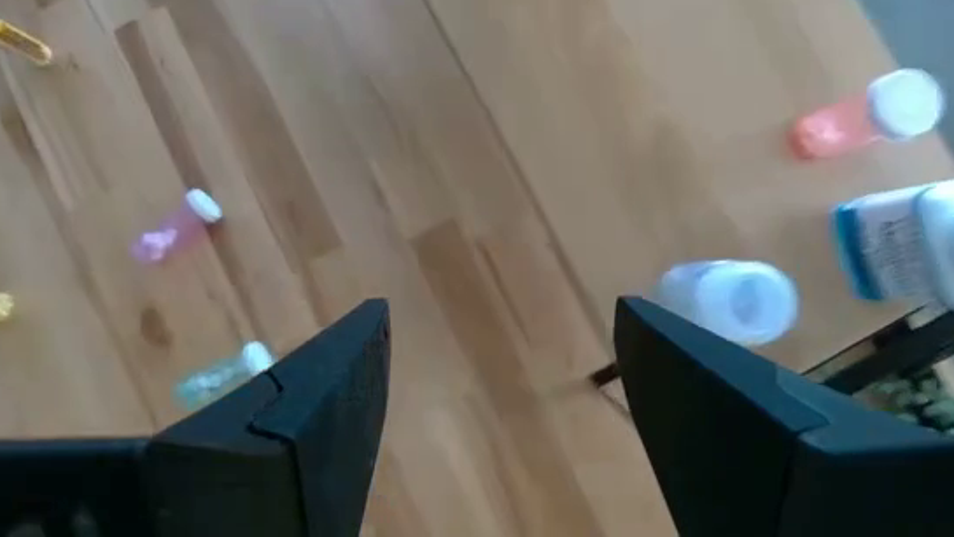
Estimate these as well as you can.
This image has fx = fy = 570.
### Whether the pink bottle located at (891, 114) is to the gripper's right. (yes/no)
Yes.

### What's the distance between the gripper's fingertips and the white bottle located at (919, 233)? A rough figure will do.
About 0.21 m.

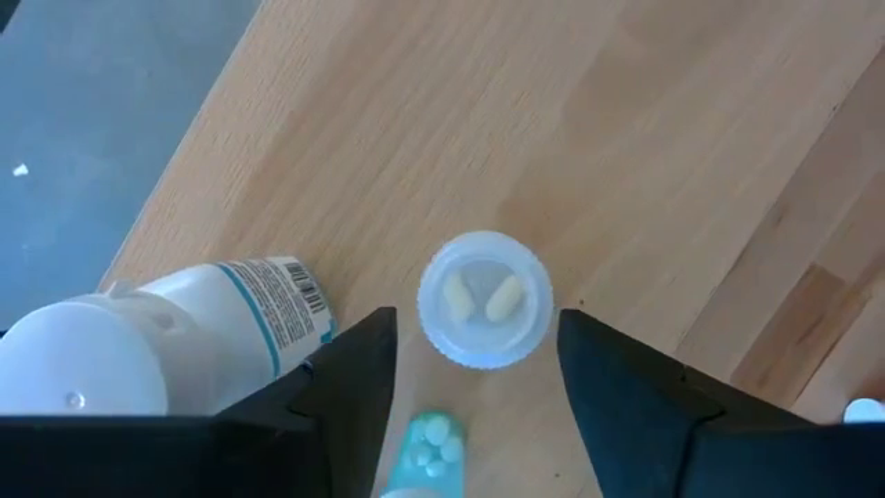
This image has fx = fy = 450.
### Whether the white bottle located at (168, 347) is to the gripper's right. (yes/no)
No.

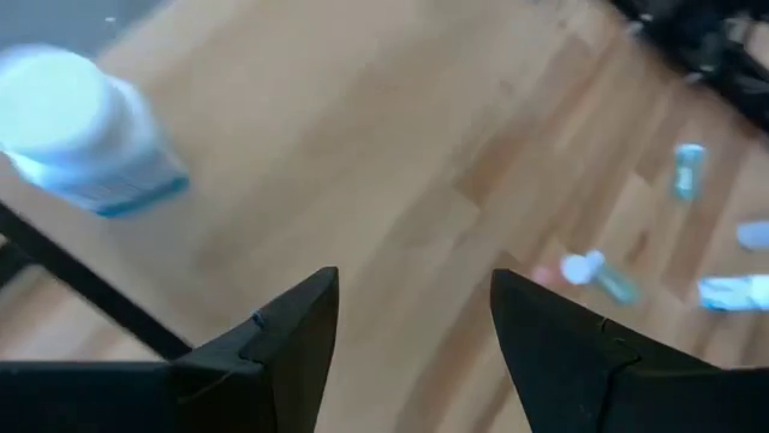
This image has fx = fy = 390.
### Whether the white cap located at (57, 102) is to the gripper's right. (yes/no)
No.

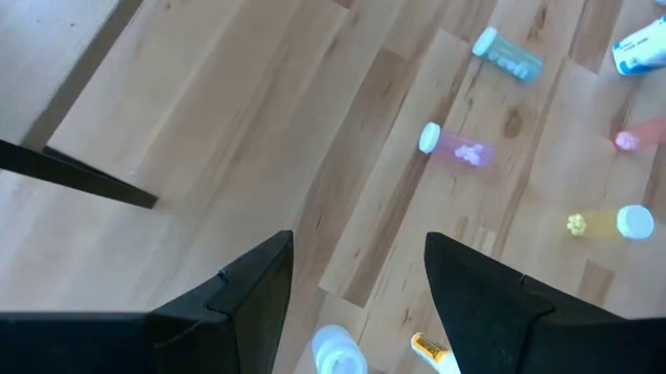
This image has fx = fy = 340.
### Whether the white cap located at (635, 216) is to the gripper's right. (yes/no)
Yes.

